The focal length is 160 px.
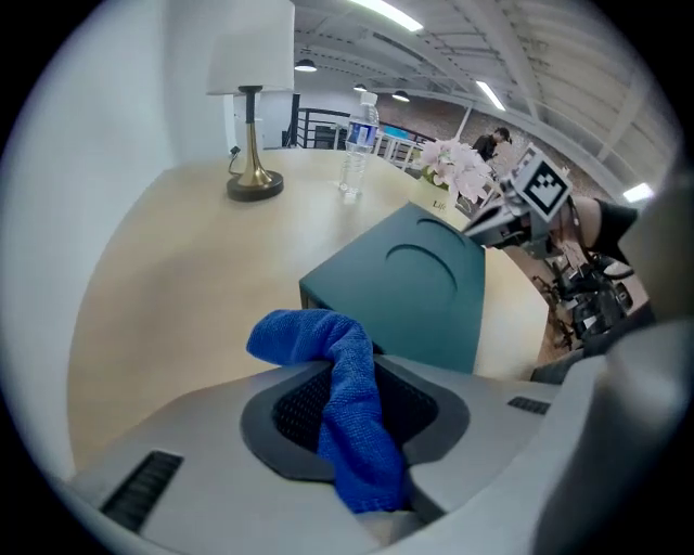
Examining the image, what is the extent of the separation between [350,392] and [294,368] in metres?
0.03

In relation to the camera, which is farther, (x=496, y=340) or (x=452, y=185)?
(x=452, y=185)

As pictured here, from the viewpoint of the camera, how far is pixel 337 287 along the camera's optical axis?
0.13 meters

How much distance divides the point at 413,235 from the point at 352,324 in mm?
137

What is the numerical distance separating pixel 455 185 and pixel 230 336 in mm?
455

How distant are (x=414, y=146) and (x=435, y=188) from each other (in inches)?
144.35

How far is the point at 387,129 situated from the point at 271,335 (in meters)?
3.81

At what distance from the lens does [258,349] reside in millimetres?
103

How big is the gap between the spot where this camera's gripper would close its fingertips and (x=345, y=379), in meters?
0.03

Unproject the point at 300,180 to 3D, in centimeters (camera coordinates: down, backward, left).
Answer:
(-25.1, -39.4, 12.7)

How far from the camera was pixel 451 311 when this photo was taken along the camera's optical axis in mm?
136

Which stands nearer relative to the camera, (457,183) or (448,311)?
(448,311)

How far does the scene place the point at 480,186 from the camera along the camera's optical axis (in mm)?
280

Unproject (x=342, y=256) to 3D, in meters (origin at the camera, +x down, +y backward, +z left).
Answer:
(-0.016, -0.147, 0.006)

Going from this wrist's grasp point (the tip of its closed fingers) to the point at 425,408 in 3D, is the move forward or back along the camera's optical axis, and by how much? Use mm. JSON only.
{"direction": "back", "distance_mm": 55}

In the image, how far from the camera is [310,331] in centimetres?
10.3

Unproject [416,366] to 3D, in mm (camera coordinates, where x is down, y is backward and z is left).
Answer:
(51, -80, -38)

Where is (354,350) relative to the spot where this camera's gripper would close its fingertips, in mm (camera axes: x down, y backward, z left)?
(-7, 16, 5)

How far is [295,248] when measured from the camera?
239 millimetres

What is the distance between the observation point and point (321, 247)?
0.25 metres

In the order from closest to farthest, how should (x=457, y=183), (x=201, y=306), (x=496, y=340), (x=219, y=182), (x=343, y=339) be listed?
(x=343, y=339) → (x=201, y=306) → (x=496, y=340) → (x=457, y=183) → (x=219, y=182)

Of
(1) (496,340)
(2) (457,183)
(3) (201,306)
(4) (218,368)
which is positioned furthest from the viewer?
(2) (457,183)

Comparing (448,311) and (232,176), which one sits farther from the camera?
(232,176)

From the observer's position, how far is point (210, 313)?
0.503 feet

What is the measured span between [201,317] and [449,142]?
0.55 m

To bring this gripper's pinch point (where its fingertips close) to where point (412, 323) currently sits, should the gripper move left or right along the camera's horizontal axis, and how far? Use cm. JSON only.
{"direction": "right", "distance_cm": 4.3}

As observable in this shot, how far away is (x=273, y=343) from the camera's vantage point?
0.10m
